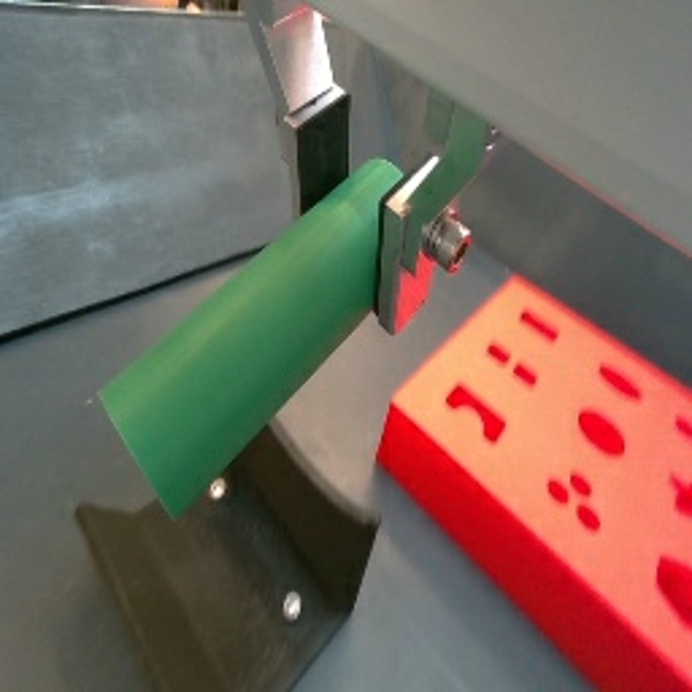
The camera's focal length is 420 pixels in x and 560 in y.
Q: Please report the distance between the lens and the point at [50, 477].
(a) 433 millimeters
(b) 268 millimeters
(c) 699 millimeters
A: b
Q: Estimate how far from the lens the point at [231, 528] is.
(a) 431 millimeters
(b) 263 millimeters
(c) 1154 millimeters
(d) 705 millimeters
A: b
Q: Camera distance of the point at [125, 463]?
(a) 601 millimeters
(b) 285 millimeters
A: b
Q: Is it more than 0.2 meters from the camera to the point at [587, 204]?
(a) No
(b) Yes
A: b
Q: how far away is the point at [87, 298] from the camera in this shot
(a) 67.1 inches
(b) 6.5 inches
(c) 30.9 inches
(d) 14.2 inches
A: d
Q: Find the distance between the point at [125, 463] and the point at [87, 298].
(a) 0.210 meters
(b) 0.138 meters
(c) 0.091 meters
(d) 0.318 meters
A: b
